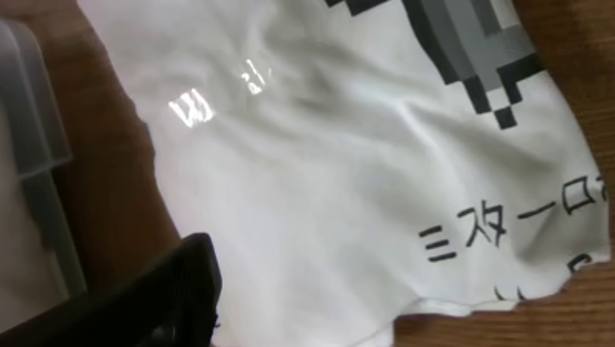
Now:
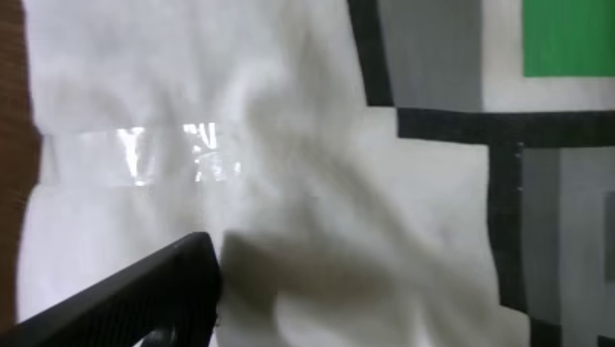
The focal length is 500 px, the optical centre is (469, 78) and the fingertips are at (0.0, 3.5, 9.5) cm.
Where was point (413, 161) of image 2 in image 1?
[365, 26]
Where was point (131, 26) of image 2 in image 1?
[174, 26]
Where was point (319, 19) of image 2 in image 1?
out of view
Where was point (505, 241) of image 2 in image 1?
[429, 42]
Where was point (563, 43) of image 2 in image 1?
out of view
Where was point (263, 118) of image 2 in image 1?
[274, 39]
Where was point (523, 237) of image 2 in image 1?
[436, 34]
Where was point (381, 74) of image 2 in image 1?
out of view
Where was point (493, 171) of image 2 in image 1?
[406, 8]
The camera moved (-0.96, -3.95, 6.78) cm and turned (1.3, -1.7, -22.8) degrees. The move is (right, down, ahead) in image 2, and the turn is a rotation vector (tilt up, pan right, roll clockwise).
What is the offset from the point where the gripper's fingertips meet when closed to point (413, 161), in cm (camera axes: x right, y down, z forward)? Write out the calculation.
In image 1: (365, 26)
Lens distortion: small
Corrected for the turn = (365, 26) rotated by (-1.3, 1.7, 22.8) degrees = (406, 4)
Parallax in y = 4 - 161 = -157 px
Pixels from centre = 4 - 78 = -74 px
Depth = (focal length × move down - pixels from centre × move ahead) / parallax = (500 × (-3.95) - (-74) × 6.78) / (-157) = (-1975 - (-501.72)) / (-157) = -1473.28 / (-157) = 9.4 cm
Right of the camera = (x - centre x) × depth / focal length = (413 - 469) × 9.4 / 500 = -1.1 cm
Down from the camera = (y - centre y) × depth / focal length = (161 - 78) × 9.4 / 500 = 1.6 cm
From the fingertips = (right, down, depth) - fingertips = (-1.1, 1.6, 9.4) - (0.0, 3.5, 9.5) = (-1.1, -1.9, -0.1) cm
If I closed now, would that point be between the fingertips? maybe
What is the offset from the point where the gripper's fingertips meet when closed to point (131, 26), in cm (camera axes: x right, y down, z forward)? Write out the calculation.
In image 1: (174, 26)
Lens distortion: small
Corrected for the turn = (174, 26) rotated by (-1.3, 1.7, 22.8) degrees = (234, -67)
Parallax in x = 234 - 131 = 103 px
Pixels from centre = 234 - 469 = -235 px
Depth = (focal length × move right - pixels from centre × move ahead) / parallax = (500 × (-0.96) - (-235) × 6.78) / 103 = (-480 - (-1593.3)) / 103 = 1113.3 / 103 = 10.8 cm
Right of the camera = (x - centre x) × depth / focal length = (131 - 469) × 10.8 / 500 = -7.3 cm
Down from the camera = (y - centre y) × depth / focal length = (26 - 78) × 10.8 / 500 = -1.1 cm
From the fingertips = (right, down, depth) - fingertips = (-7.3, -1.1, 10.8) - (0.0, 3.5, 9.5) = (-7.3, -4.6, 1.3) cm
If I closed now, would that point be between the fingertips? no
